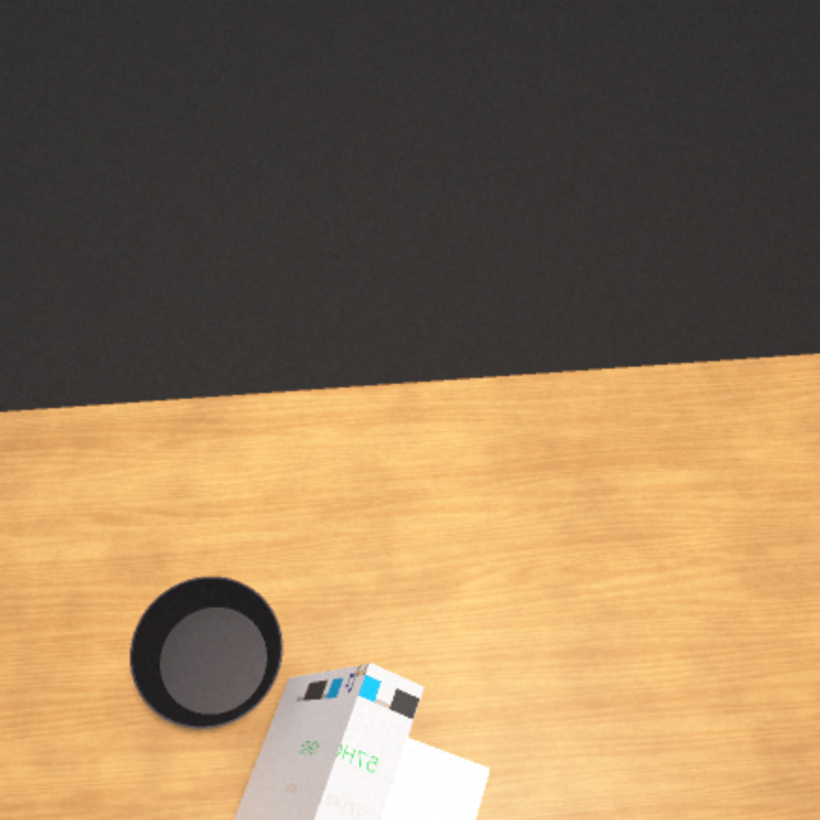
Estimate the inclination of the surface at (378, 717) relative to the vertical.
Approx. 68 deg
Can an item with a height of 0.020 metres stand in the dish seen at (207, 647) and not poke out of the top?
Yes
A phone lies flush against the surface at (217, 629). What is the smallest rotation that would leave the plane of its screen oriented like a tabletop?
Approx. 0 deg
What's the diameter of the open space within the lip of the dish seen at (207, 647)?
Approx. 0.097 metres
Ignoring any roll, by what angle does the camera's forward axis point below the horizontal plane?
Approx. 62 deg
